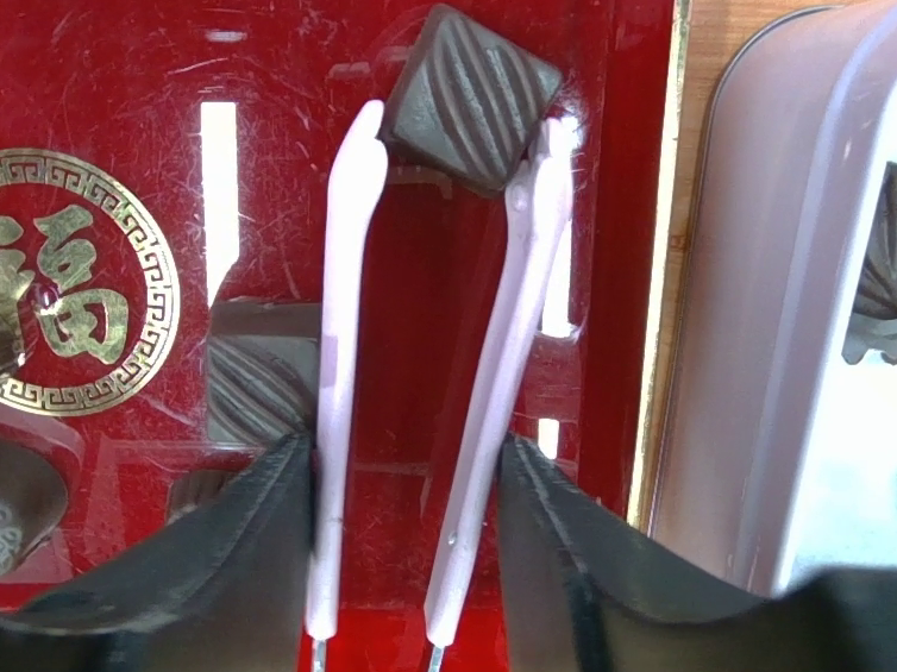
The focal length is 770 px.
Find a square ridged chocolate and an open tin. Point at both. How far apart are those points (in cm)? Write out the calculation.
Square ridged chocolate: at (469, 98), depth ≈ 12.1 cm
Open tin: at (758, 301), depth ≈ 12.1 cm
Difference across the image ≈ 5.6 cm
Depth difference = 12.1 - 12.1 = 0.0 cm
Total distance = sqrt(difference across the image^2 + depth difference^2) = sqrt(5.6^2 + 0.0^2) = 5.6 cm
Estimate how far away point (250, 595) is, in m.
0.087
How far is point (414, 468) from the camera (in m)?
0.166
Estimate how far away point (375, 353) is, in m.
0.158
